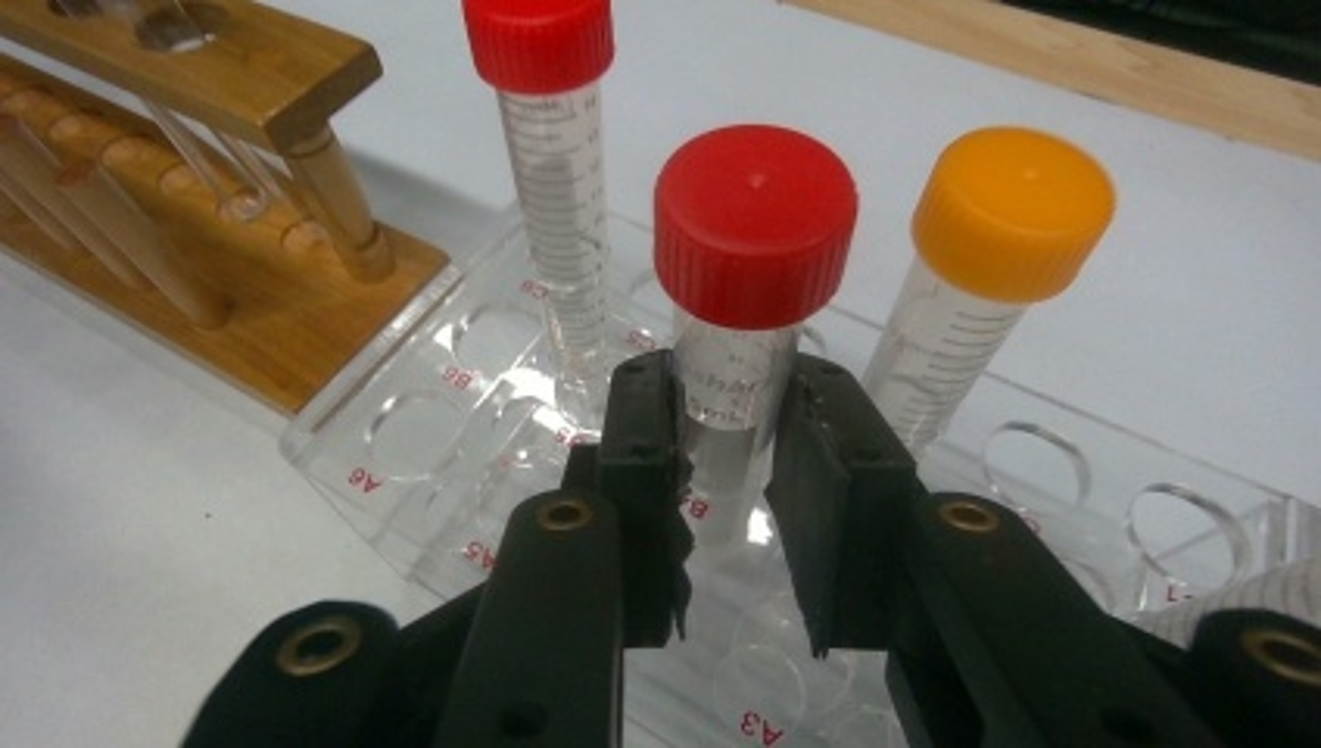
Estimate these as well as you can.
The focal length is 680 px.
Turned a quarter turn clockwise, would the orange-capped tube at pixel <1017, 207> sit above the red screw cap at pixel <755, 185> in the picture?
no
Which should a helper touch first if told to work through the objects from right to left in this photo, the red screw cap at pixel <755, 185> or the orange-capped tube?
the orange-capped tube
